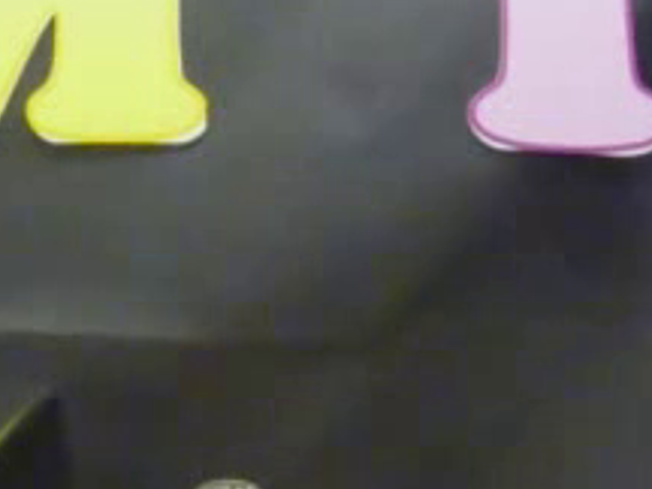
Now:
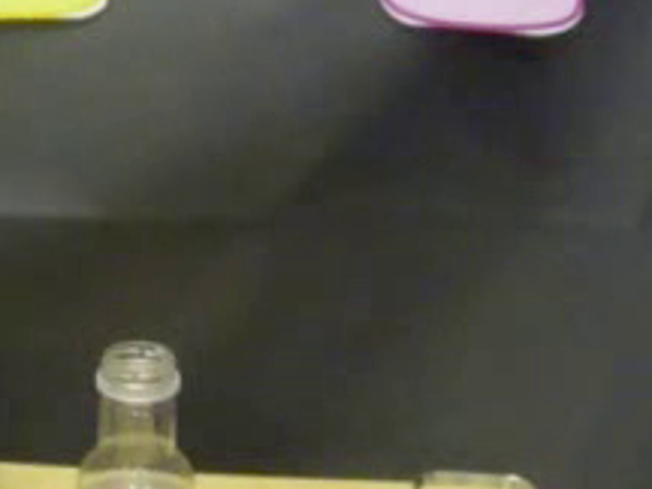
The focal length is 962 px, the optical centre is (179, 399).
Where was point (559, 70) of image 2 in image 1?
[650, 185]
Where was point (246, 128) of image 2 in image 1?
[344, 252]
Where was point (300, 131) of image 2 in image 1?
[397, 254]
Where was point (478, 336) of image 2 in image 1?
[573, 456]
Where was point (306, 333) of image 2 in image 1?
[403, 454]
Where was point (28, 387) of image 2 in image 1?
out of view
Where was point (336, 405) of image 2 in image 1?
out of view
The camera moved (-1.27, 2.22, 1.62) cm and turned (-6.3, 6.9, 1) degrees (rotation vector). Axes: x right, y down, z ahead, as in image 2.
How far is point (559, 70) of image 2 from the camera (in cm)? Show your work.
In image 1: (650, 185)
Lens distortion: too large to triangulate
Depth by eye ≈ 66.6 cm
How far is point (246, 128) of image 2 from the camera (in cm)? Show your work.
In image 1: (344, 252)
Lens distortion: too large to triangulate
Depth by eye ≈ 69.5 cm
